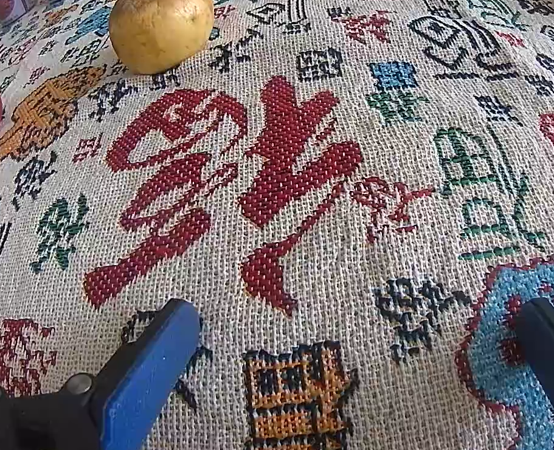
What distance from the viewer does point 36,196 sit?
0.562 ft

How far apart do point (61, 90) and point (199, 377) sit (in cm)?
22.4

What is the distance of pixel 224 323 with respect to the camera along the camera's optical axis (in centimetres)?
11.9

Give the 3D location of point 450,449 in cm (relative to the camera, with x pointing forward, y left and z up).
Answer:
(8.3, -4.4, -6.5)

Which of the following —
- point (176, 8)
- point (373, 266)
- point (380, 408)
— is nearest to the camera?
point (380, 408)

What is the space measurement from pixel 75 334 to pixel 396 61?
7.70 inches

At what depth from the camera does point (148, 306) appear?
0.416 ft

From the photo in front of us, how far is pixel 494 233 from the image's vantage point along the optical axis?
116mm

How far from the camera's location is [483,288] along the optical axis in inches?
4.19

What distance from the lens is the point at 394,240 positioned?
0.123 meters

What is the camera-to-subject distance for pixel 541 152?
0.130 meters

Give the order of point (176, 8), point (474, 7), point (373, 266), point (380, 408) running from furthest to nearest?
point (474, 7), point (176, 8), point (373, 266), point (380, 408)

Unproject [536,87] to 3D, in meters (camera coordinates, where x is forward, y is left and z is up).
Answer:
(0.151, -0.132, 0.071)

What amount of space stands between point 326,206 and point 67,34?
0.327m

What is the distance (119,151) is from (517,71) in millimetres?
214

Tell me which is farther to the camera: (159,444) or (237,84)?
(237,84)

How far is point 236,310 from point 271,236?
0.029 meters

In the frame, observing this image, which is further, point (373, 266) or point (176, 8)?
point (176, 8)

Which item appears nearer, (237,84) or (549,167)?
(549,167)

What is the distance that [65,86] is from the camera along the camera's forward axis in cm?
22.9

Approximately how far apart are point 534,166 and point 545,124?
0.103ft

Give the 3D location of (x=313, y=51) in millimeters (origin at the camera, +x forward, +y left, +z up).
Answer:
(191, -17, 95)

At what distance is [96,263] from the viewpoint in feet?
0.461
